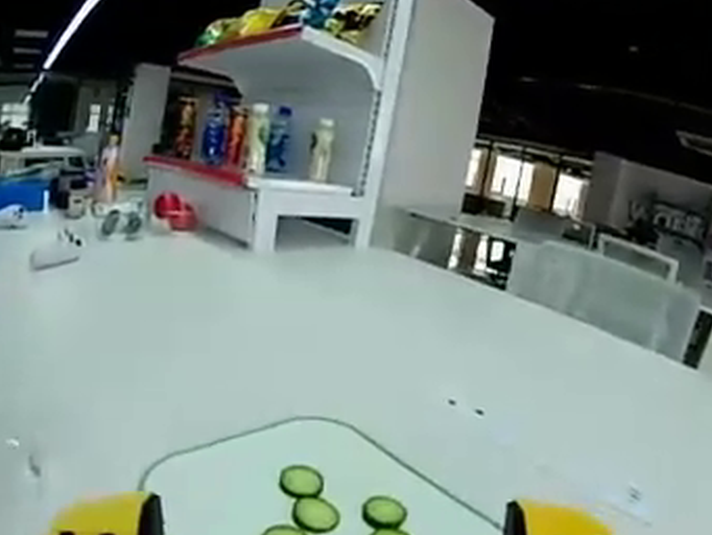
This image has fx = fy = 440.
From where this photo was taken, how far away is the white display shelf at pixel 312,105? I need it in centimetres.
It's roughly 125.7 centimetres from the lens.
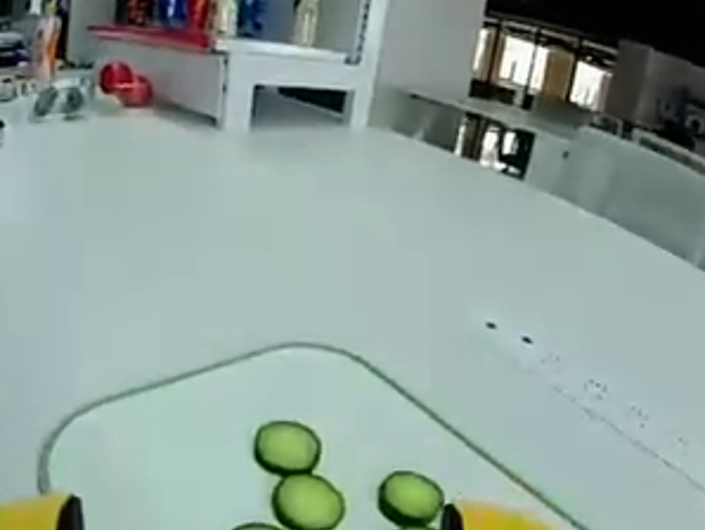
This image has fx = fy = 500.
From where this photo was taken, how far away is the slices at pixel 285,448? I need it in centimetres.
It's roughly 22.8 centimetres from the lens.
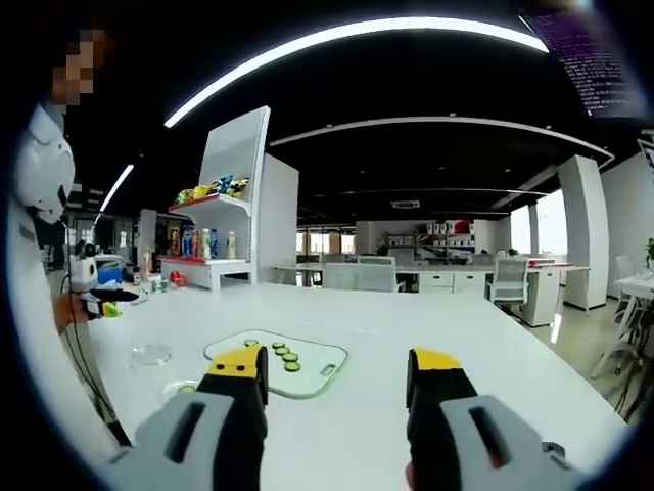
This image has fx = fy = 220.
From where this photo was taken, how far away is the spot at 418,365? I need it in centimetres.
It's roughly 8.4 centimetres from the lens.
